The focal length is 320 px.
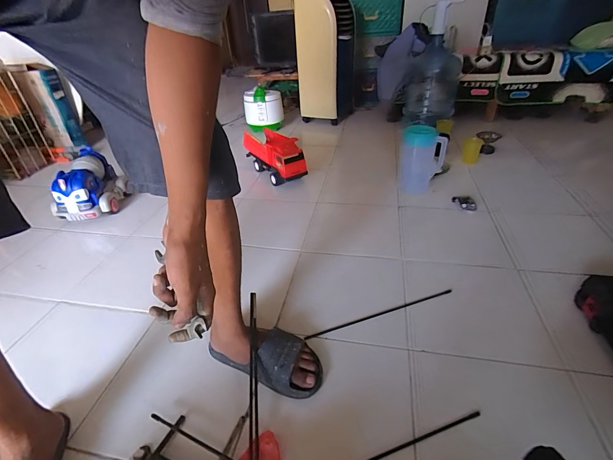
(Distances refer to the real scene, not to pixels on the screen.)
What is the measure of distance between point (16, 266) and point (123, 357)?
27.25 inches

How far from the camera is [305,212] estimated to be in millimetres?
1336

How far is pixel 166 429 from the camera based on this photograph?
1.900 ft

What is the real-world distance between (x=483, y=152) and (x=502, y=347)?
0.981 m

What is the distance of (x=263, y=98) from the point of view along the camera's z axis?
5.918 ft

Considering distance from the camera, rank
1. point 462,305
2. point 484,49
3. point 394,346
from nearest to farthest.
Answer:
point 394,346 → point 462,305 → point 484,49

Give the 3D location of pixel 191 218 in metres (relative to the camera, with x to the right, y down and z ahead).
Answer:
(-0.129, -0.013, 0.361)

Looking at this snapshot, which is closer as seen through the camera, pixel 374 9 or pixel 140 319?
pixel 140 319

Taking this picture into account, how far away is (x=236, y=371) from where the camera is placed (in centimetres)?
66.2

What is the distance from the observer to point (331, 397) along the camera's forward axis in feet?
2.042

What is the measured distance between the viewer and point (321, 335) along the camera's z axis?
0.721 m

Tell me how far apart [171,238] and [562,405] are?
0.732m

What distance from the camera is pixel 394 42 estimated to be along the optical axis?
1750 millimetres

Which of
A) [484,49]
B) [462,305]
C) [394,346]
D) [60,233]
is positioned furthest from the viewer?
[484,49]

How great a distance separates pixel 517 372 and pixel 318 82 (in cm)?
165.9

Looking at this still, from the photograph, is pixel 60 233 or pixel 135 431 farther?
pixel 60 233

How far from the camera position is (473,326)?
76.1 centimetres

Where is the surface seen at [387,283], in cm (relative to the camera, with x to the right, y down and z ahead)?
(22.4, 14.7, 89.0)

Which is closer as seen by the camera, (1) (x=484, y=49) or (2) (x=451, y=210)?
(2) (x=451, y=210)

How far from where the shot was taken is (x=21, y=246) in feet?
3.672

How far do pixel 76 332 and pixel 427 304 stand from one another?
0.880 m

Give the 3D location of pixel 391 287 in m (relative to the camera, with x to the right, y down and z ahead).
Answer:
(0.232, 0.156, 0.878)

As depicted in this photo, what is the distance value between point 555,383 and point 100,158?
1.581 meters
